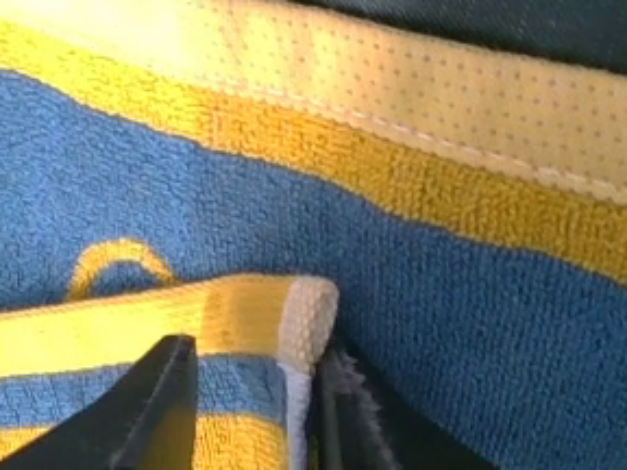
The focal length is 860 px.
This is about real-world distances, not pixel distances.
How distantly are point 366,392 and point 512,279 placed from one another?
0.091ft

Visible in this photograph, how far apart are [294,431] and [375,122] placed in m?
0.056

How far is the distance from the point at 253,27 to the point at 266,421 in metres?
0.068

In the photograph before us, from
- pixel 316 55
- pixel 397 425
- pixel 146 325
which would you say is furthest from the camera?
pixel 146 325

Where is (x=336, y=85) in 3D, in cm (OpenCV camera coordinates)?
(0.3, -2.1, 12.4)

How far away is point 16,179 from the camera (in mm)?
170

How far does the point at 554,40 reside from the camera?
10.7cm

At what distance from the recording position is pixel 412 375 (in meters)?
0.141

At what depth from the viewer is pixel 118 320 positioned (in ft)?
0.542

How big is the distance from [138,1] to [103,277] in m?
0.059

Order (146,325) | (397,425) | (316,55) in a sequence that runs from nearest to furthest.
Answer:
(397,425) → (316,55) → (146,325)

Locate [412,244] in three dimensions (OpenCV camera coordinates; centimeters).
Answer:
(1.5, 0.2, 13.0)

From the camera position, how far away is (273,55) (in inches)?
4.97

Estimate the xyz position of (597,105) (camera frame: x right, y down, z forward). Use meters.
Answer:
(0.035, -0.016, 0.107)

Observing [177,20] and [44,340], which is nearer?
[177,20]

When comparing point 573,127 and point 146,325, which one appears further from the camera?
point 146,325

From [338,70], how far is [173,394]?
0.167 feet

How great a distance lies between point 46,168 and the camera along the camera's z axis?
0.164 meters

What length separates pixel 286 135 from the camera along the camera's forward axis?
0.435 feet

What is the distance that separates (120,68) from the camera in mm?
143

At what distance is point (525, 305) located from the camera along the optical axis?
4.90 inches

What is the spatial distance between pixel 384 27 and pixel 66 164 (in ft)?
0.240
